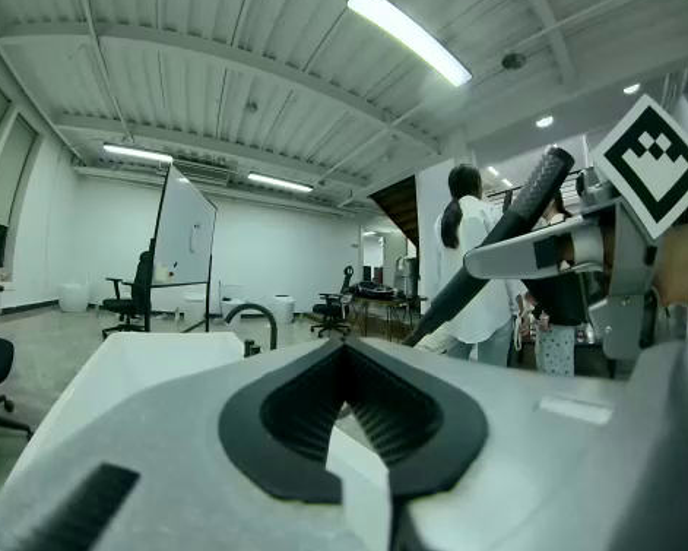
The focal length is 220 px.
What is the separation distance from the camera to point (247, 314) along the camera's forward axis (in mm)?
4419

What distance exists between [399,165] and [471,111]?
1.416 m

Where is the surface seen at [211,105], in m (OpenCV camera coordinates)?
(-1.617, -1.975, 1.897)

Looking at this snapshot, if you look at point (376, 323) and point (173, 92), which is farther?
point (376, 323)

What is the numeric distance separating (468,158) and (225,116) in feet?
10.585

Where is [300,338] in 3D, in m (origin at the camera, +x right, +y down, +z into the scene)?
(-0.657, 0.969, 3.343)

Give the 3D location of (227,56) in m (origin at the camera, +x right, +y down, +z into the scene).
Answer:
(-0.983, -1.774, 1.133)

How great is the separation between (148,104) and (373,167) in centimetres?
359.5

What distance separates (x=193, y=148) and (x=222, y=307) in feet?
8.975

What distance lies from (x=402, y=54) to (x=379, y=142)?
1469 millimetres

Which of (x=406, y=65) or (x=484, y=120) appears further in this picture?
(x=484, y=120)

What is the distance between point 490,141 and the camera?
222.0cm

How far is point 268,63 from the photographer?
1.340 m

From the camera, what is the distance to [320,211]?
508.3 cm

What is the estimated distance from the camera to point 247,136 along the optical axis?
2.603 m

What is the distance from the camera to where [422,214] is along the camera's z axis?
327.6 centimetres

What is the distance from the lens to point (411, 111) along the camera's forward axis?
1.849m

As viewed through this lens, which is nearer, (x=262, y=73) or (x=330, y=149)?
(x=262, y=73)

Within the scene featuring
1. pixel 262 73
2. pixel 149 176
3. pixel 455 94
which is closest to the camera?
pixel 262 73

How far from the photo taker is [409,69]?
4.953 feet

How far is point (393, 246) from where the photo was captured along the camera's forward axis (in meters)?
5.356

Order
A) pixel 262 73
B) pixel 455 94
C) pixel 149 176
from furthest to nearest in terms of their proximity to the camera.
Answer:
pixel 149 176, pixel 455 94, pixel 262 73

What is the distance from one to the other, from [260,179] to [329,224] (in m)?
2.404
